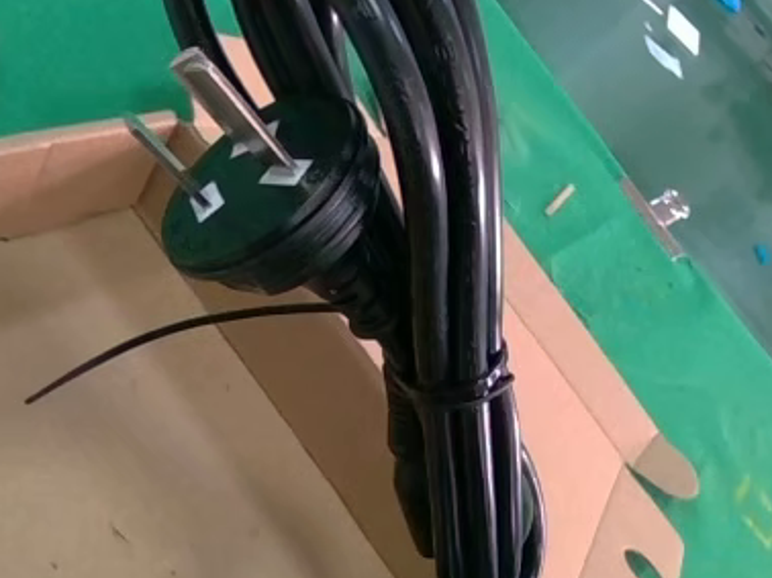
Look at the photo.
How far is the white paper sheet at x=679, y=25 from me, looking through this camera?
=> 3548 mm
